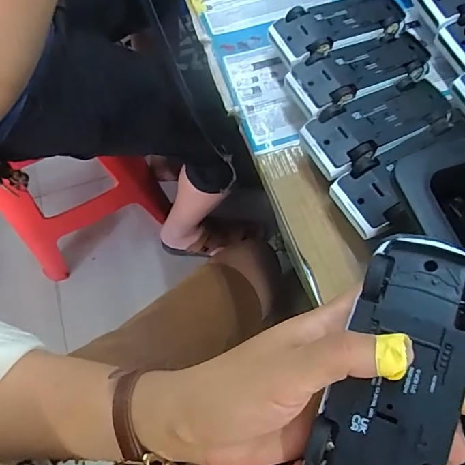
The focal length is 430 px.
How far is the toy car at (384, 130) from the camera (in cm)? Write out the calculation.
Edge pixels: (310, 156), (436, 87)
Physical size ≈ 12.2 cm
Size in the image = sqrt((436 - 310)^2 + (156 - 87)^2) = 144 px
Distance from the camera = focal length * physical size / size in the image = 430 * 12.2 / 144 = 36.4 cm
